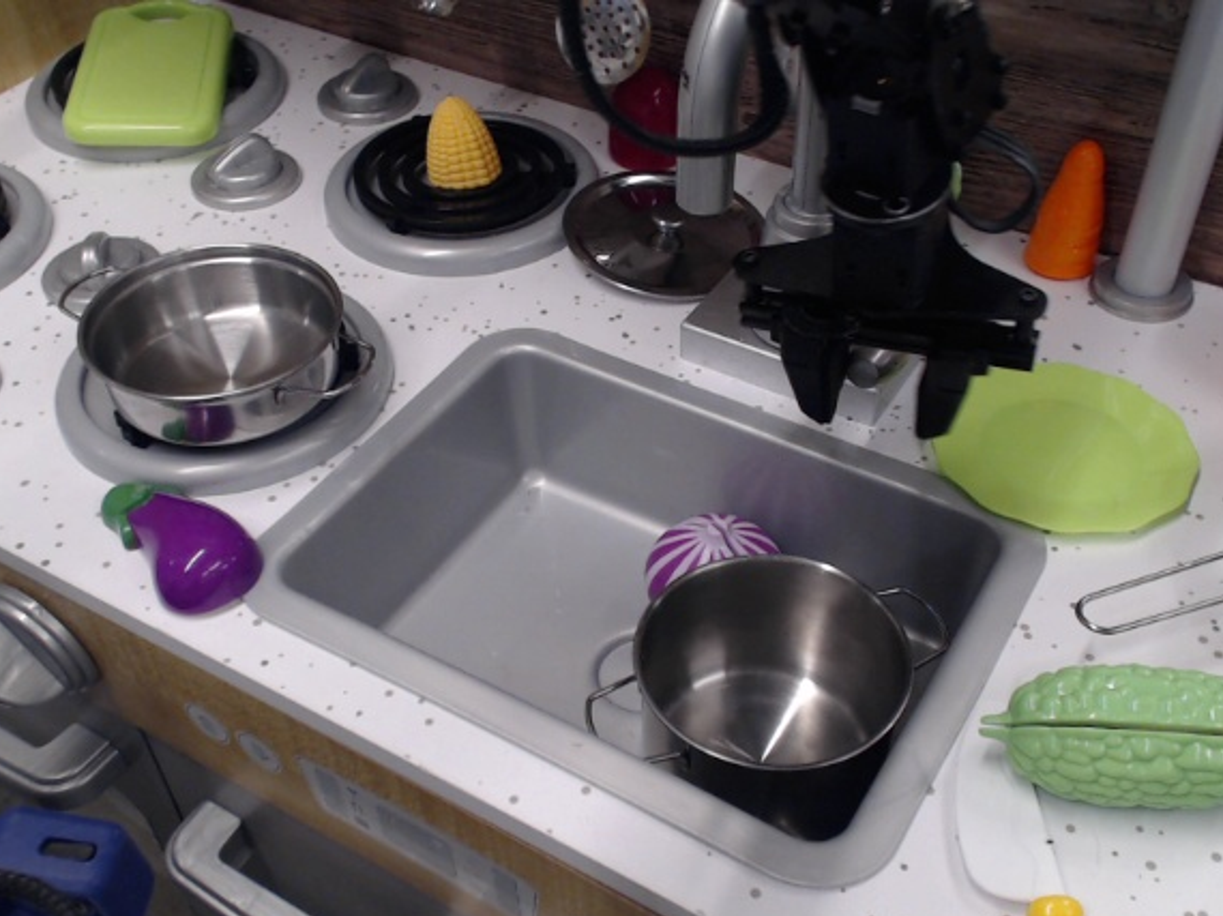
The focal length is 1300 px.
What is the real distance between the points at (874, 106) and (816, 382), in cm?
12.3
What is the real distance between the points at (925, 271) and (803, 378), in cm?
6.7
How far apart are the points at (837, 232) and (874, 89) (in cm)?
5.2
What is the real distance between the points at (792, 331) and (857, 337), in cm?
2.4
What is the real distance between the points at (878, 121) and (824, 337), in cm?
9.7
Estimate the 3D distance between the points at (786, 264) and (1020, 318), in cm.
7.9
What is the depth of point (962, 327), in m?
0.43
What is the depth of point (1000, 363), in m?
0.44
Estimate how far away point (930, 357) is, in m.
0.43
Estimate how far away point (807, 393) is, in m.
0.47
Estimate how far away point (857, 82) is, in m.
0.36
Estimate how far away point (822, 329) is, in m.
0.44
